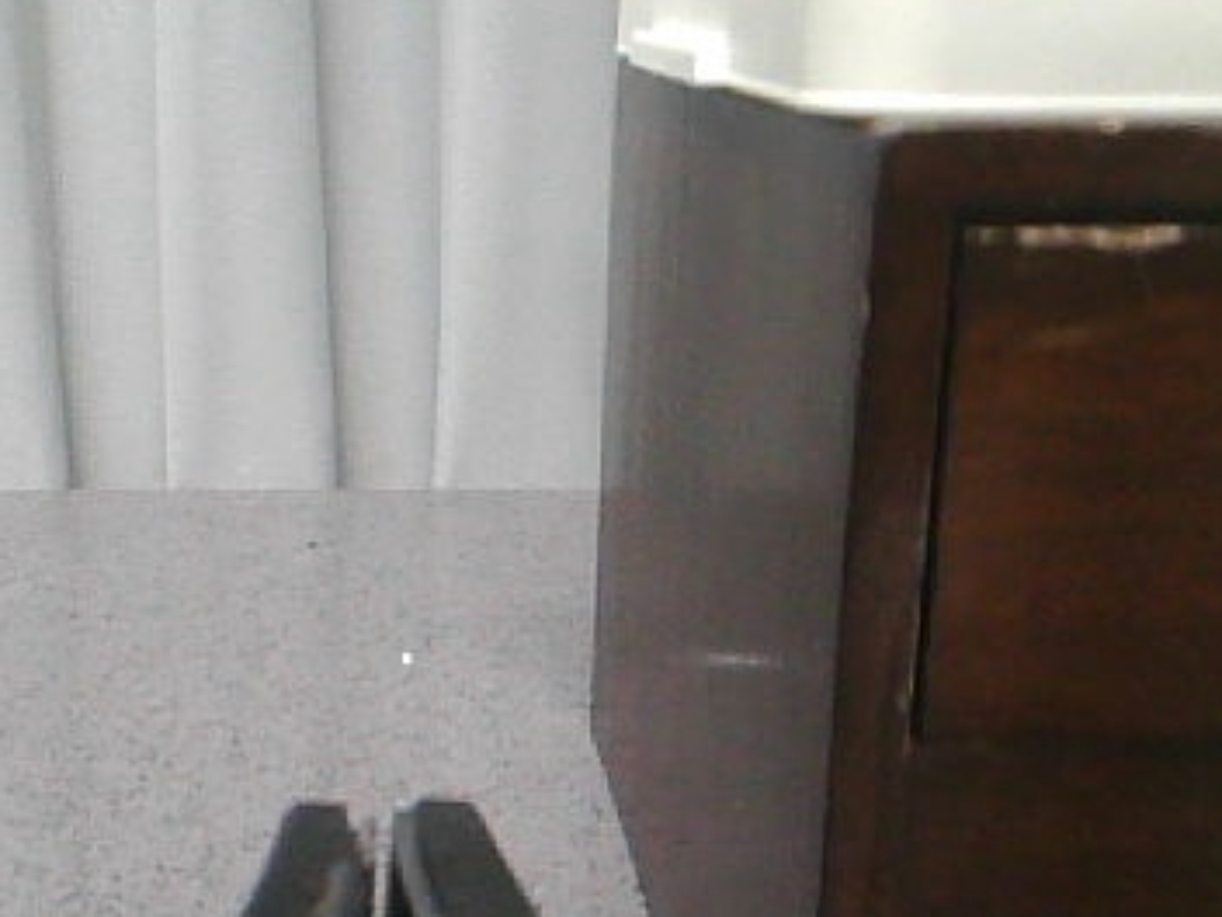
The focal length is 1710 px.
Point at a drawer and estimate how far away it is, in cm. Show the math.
Location: (1143, 574)
Edges: (1201, 224), (1201, 738)
Span in the image = 738 − 224 = 514 px
Real span ≈ 7.9 cm
Distance from the camera = focal length × real span / span in the image = 1710 × 7.9 / 514 = 26.3 cm
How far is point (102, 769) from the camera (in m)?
0.52
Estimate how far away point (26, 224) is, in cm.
75.8
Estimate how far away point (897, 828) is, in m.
0.27
